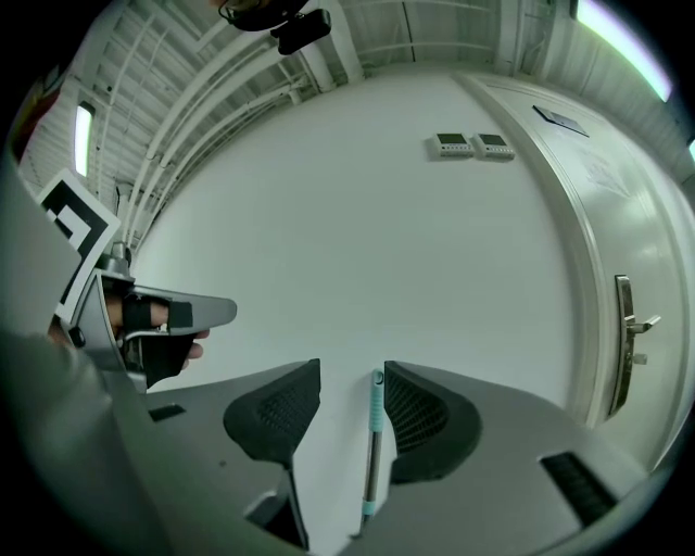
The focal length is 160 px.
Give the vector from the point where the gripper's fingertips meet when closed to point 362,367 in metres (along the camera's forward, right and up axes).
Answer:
(0.145, 0.028, -0.095)

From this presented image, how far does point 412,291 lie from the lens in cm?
25.7

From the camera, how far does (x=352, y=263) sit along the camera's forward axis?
0.991 feet

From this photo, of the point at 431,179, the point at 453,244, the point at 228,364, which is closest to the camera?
the point at 453,244

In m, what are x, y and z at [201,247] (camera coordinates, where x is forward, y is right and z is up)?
(0.547, -0.627, 0.132)

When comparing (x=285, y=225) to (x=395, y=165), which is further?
(x=285, y=225)

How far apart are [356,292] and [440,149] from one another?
380 mm

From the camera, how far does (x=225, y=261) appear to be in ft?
1.467

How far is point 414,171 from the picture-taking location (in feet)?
1.022

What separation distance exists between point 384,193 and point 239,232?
44.9 cm

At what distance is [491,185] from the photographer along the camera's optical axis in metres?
0.250

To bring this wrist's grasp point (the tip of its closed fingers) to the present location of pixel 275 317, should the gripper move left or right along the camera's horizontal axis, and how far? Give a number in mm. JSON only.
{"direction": "left", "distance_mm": 153}

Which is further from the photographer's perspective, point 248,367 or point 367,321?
point 248,367

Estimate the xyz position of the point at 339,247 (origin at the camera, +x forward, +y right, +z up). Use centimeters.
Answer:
(32.0, -2.0, 6.2)

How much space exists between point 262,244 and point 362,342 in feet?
1.139

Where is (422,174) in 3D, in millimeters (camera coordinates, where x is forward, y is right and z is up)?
(303, 159, 226)

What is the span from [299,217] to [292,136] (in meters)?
0.478

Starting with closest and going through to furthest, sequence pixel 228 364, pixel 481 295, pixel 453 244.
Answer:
pixel 481 295 < pixel 453 244 < pixel 228 364

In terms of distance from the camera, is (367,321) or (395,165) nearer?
(367,321)

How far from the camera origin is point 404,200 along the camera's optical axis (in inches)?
11.88

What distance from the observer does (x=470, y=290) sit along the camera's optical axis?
227 mm

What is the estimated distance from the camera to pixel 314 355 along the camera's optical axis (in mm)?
282

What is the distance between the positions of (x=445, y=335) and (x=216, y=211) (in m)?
0.900

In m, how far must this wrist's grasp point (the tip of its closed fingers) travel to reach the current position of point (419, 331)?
0.179

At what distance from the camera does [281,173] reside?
464 mm

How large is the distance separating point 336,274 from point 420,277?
0.152m

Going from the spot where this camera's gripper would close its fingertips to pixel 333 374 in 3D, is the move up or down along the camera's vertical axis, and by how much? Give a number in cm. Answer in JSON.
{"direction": "down", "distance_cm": 11.5}
